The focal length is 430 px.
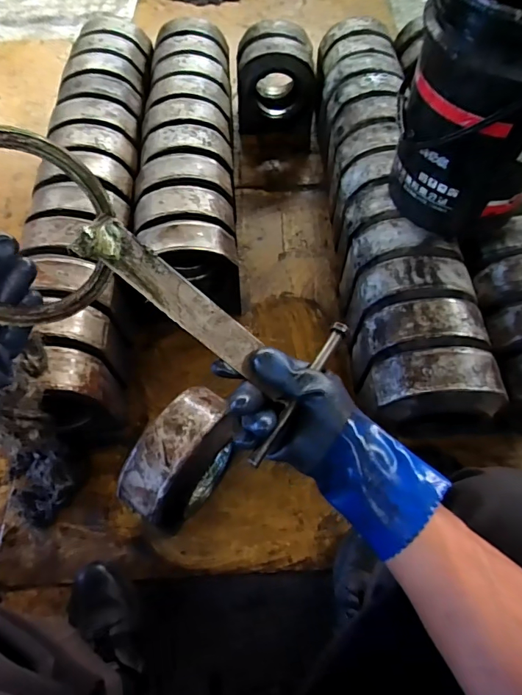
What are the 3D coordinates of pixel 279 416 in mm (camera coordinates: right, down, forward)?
(17, 61, 376)

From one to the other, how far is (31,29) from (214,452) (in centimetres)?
213.4

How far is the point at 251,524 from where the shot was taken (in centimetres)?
80.8

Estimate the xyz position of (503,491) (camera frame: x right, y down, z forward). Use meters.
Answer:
(0.213, 0.127, 0.373)

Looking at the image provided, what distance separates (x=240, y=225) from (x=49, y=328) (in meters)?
0.643

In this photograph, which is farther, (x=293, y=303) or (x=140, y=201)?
(x=293, y=303)

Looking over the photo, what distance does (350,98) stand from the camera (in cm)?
111.3

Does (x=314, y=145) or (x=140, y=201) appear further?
(x=314, y=145)

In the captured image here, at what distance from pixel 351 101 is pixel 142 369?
86.5 cm

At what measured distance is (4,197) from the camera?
1.271 metres

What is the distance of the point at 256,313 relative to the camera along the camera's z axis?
3.472ft

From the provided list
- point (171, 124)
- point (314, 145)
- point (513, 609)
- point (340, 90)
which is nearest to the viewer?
point (513, 609)

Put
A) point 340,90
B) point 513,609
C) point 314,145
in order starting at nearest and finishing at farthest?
point 513,609
point 340,90
point 314,145

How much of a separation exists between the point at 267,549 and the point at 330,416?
1.763 feet

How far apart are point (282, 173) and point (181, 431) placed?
0.972 meters

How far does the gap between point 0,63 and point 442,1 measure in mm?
1762

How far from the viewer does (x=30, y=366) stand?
2.263 feet

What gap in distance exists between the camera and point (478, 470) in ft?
1.377

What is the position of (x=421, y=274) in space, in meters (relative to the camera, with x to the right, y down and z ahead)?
(0.303, -0.138, 0.803)

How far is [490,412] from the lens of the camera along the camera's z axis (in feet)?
2.411

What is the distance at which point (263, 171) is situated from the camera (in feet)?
4.338

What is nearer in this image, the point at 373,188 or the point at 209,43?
the point at 373,188

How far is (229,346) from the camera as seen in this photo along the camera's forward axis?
0.375 meters
